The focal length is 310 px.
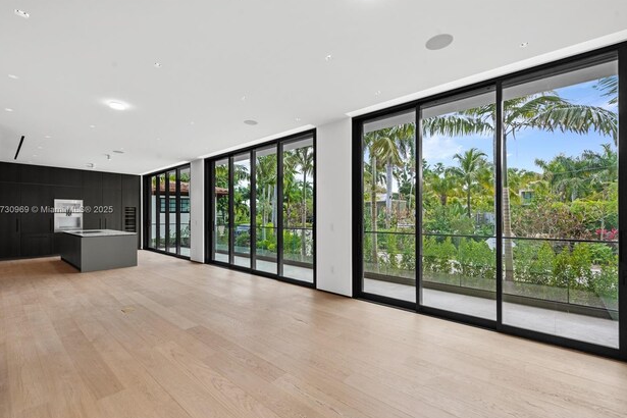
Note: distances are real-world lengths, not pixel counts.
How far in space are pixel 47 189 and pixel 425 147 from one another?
1131cm

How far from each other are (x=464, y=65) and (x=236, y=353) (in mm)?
3831

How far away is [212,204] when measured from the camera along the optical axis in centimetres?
850

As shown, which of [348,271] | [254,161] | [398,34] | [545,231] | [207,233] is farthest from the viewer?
[207,233]

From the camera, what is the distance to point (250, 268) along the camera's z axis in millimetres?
7147

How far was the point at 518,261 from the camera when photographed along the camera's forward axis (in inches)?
142

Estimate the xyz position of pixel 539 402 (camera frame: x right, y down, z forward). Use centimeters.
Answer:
(165, 141, 225)

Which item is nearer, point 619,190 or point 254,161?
point 619,190

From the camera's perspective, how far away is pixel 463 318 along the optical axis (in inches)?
155

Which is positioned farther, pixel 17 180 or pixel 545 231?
pixel 17 180

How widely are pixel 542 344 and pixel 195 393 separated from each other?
11.4 ft

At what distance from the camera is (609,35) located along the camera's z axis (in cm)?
283

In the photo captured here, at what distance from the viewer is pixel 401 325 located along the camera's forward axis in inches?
150

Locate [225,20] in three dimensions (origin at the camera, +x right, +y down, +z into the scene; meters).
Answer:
(-0.73, -1.56, 2.53)

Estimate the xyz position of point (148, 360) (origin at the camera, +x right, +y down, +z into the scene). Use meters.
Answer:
(-1.55, 1.42, 2.84)

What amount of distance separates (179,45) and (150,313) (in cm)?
342

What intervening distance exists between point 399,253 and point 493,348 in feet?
6.01

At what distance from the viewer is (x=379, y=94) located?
4.12 meters

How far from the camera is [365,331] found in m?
3.58

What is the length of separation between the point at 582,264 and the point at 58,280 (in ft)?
28.3

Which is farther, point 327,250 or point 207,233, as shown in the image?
point 207,233

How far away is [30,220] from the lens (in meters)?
9.28

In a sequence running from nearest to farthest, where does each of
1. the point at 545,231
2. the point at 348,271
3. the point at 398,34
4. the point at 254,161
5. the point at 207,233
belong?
the point at 398,34 < the point at 545,231 < the point at 348,271 < the point at 254,161 < the point at 207,233
